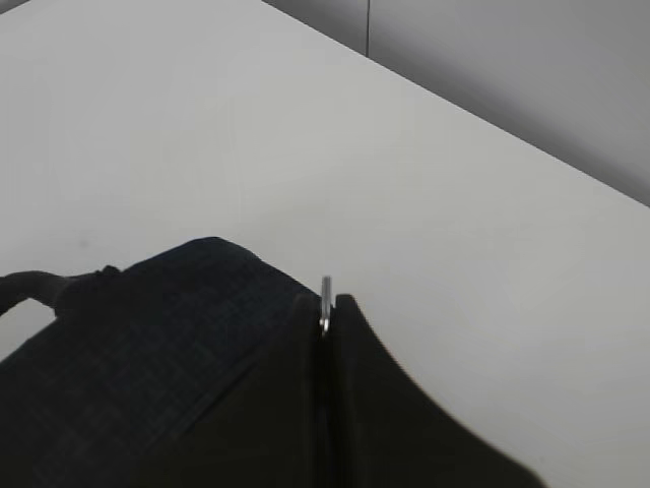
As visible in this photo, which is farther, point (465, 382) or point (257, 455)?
point (465, 382)

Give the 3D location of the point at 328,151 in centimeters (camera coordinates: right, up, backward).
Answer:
(0.1, 6.3, -42.7)

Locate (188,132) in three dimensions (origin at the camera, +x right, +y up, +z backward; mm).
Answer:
(-126, 83, -450)

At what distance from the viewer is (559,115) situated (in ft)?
1.357

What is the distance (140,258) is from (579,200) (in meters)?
0.334

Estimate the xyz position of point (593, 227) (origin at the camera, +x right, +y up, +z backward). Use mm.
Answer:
(194, -1, -367)

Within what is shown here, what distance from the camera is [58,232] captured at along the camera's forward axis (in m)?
0.393

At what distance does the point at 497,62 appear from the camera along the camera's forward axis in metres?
0.429

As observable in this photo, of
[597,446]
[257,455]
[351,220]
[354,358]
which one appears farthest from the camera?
[351,220]

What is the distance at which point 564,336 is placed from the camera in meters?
0.320

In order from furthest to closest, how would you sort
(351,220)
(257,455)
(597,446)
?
(351,220)
(597,446)
(257,455)

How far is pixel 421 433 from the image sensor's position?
0.067 meters

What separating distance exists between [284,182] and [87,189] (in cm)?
16.4

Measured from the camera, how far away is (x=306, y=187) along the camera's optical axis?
0.405m

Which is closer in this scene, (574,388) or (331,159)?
(574,388)

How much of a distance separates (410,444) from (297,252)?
0.307 metres

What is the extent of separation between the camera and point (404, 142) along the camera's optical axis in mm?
429

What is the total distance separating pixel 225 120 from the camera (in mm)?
457

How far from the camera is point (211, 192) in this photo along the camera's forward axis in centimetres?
40.8

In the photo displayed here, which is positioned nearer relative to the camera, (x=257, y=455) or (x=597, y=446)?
(x=257, y=455)

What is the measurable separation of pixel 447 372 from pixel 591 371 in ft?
0.283

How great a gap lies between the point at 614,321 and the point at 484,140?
0.175 metres

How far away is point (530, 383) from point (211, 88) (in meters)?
0.374
